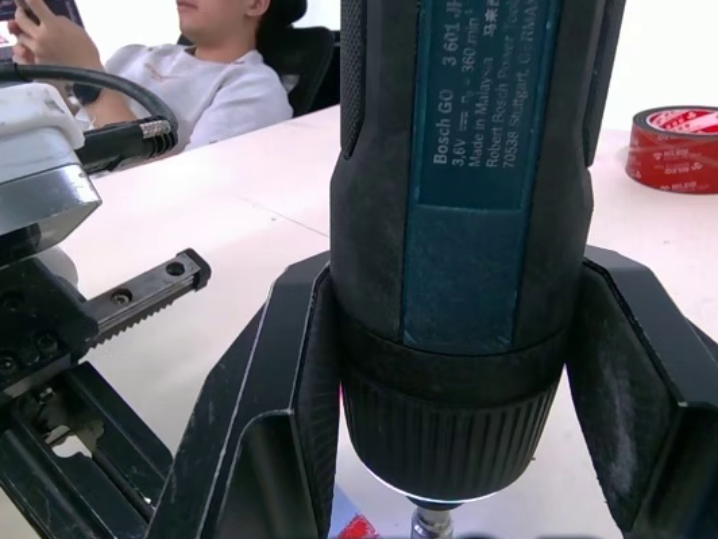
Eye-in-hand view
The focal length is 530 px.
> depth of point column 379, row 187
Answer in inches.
roughly 2.6 in
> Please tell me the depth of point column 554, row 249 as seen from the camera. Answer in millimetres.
roughly 67 mm
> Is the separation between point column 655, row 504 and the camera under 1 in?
nope
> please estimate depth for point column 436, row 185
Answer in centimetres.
roughly 6.4 cm
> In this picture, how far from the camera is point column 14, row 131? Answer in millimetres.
roughly 102 mm
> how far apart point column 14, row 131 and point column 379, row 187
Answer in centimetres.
roughly 7.8 cm
